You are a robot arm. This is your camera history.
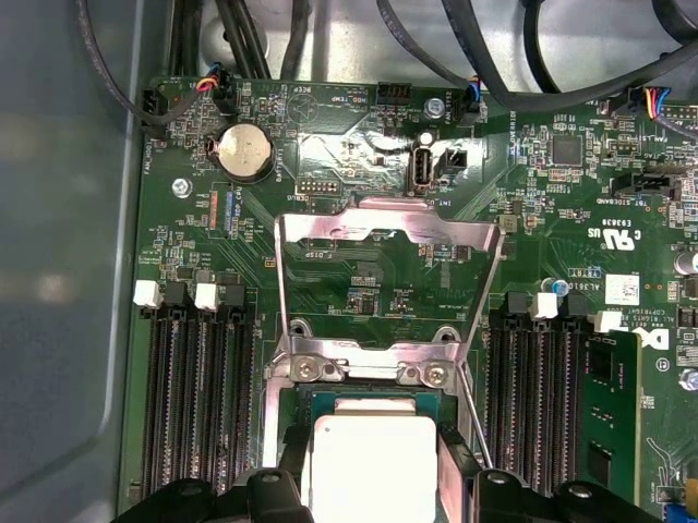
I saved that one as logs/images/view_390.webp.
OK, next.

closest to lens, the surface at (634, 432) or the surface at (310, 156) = surface at (634, 432)
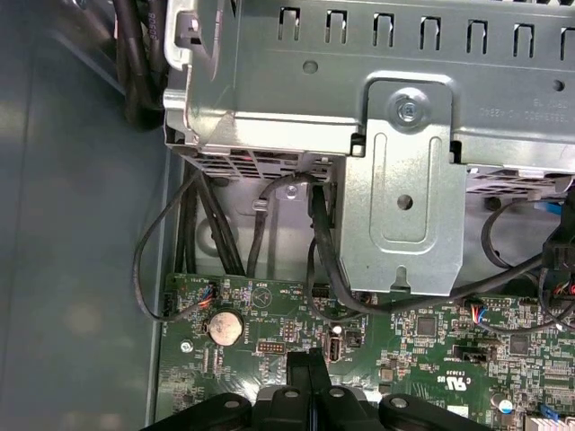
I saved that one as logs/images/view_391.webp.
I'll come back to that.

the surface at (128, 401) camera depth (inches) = 7.2
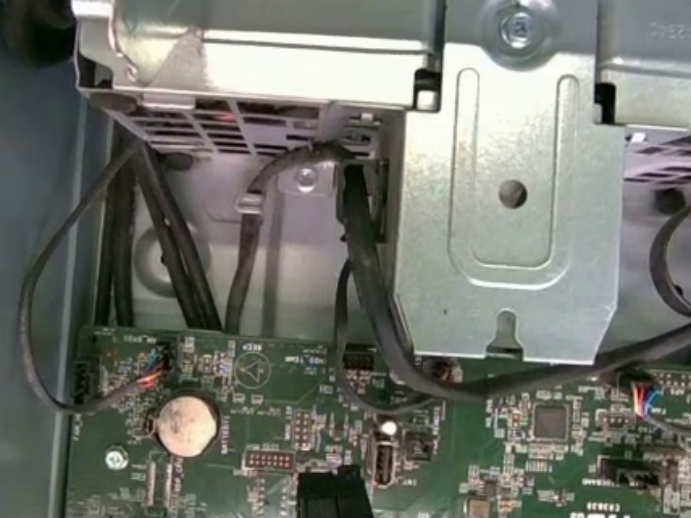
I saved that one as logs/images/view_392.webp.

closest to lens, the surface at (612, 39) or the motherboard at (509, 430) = surface at (612, 39)
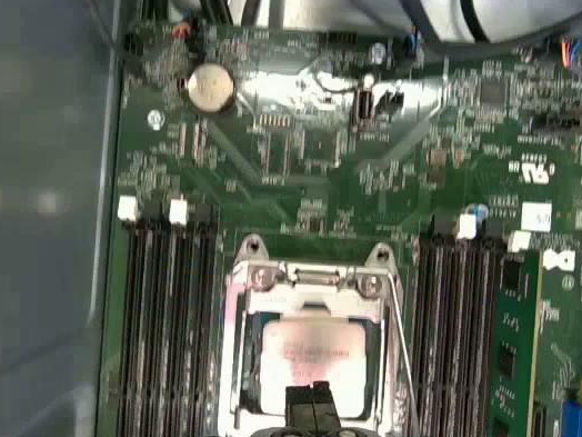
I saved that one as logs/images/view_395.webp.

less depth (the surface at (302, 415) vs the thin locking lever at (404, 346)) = surface at (302, 415)
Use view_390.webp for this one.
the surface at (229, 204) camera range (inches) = 6.4
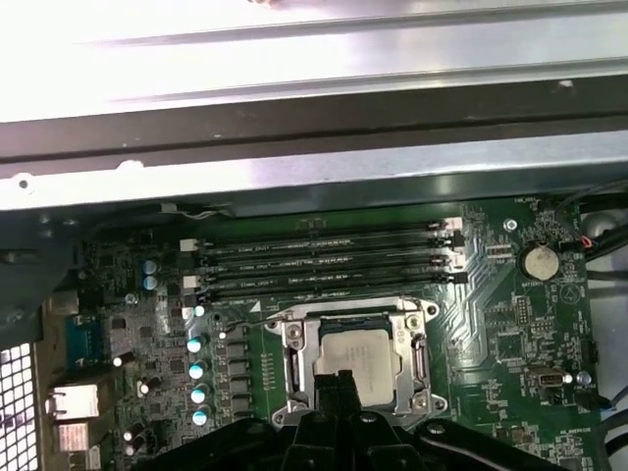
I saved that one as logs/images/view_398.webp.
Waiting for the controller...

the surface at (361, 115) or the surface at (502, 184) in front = surface at (361, 115)
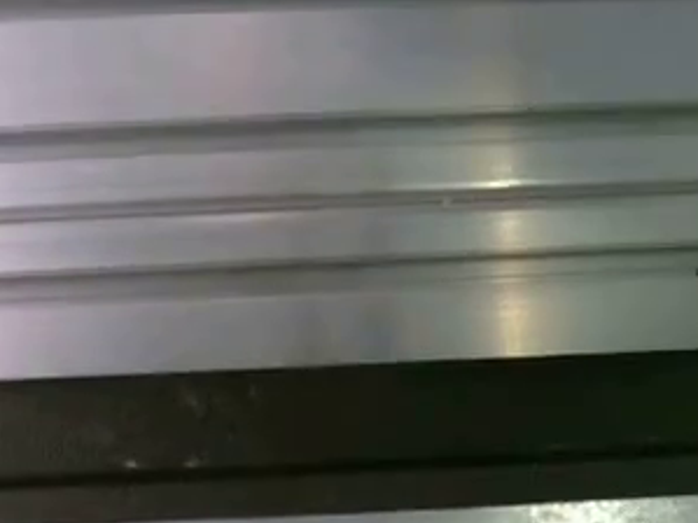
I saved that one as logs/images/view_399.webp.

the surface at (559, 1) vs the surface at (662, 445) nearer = surface at (662, 445)
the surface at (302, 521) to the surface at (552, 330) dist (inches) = 7.8
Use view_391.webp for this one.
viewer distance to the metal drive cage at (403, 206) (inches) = 5.6
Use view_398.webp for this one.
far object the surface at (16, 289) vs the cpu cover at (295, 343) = cpu cover at (295, 343)
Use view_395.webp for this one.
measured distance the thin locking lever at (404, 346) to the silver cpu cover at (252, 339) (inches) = 2.5
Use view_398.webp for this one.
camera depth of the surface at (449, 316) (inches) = 9.1
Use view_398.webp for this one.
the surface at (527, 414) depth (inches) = 9.0
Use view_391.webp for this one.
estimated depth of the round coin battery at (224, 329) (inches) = 8.4
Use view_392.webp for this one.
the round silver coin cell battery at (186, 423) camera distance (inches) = 8.3
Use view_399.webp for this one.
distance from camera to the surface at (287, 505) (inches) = 2.9
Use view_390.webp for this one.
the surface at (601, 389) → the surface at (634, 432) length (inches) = 0.7
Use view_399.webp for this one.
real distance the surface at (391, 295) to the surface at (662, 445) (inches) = 7.2
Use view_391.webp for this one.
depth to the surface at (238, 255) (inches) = 9.2
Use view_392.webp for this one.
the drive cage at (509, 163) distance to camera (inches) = 5.5
